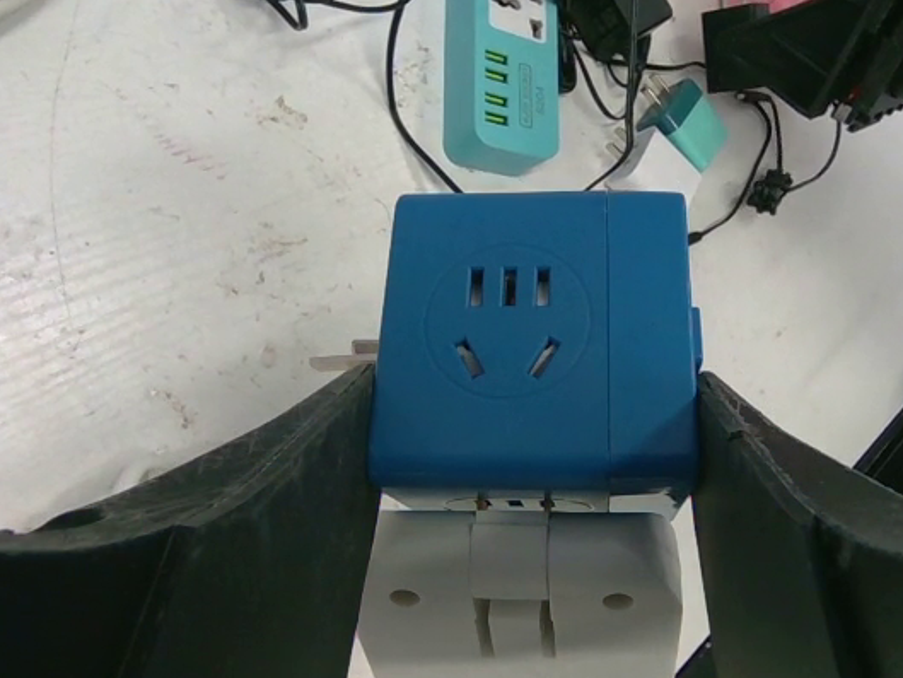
Input: Suppose you tipped the photo onto its side so its top edge faced right. Which of the blue cube socket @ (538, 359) or the teal power strip would sit nearer the left edge?
Output: The blue cube socket
Input: A rangefinder aimed at the blue cube socket accidentally measured the teal power strip instead. Is the resulting reading for the blue cube socket too high or too low?
Output: Too high
Input: To make the teal power strip as far from the camera as the blue cube socket, which way would the teal power strip need to move, away from the camera or toward the camera?
Output: Toward the camera
Input: If a horizontal line swept down the image from its top edge, which would it touch first, the blue cube socket or the teal power strip?
Output: The teal power strip
